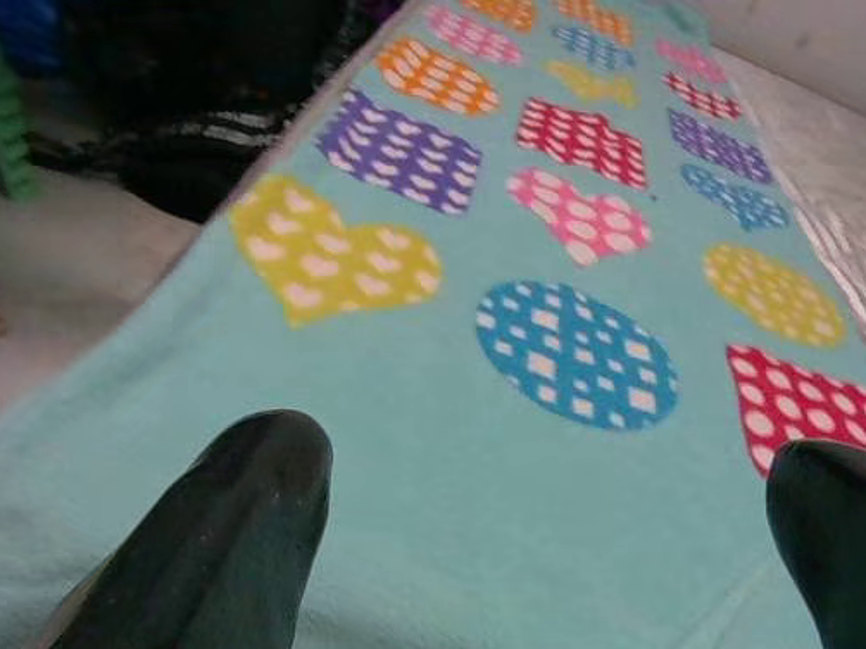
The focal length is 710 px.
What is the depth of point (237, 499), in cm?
7.3
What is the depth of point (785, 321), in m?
0.551
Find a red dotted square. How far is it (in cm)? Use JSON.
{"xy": [582, 138], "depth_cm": 67.6}
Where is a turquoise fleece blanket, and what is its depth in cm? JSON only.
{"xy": [528, 271], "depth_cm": 46.7}
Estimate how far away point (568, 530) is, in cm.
31.7
